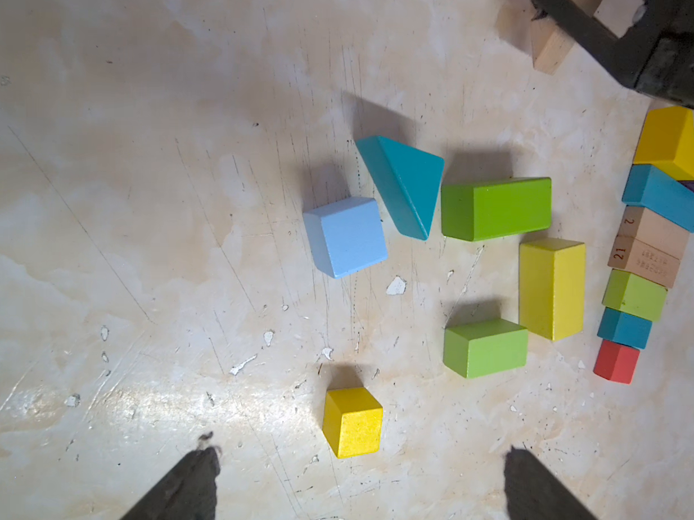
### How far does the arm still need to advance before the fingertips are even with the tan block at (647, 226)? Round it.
About 22cm

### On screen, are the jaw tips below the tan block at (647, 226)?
Yes

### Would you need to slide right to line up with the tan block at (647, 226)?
Yes

